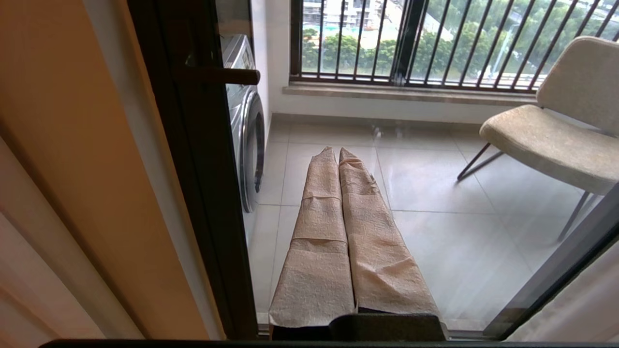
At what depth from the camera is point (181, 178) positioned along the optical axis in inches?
23.55

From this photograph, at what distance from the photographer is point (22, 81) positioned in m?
0.398

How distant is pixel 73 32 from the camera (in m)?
0.360

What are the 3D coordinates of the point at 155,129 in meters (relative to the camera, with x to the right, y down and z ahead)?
(-0.257, -0.087, 0.515)

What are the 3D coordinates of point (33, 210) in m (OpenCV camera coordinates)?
(-0.437, 0.046, 0.486)

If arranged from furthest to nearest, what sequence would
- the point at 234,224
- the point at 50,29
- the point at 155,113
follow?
the point at 234,224 > the point at 155,113 > the point at 50,29

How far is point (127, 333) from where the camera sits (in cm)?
75.2

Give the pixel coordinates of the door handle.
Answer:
(222, 76)

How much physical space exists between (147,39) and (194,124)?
145 mm

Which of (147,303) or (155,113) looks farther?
(147,303)

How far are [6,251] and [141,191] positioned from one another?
20.5 cm

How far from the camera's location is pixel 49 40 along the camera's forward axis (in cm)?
36.5

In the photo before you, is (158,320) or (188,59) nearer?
(188,59)

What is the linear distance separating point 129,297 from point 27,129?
0.449 metres

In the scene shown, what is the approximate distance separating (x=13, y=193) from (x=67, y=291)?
8.40 inches

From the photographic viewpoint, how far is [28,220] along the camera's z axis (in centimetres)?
48.3

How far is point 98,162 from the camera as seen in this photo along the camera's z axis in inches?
18.79

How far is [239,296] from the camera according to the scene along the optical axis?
35.61 inches
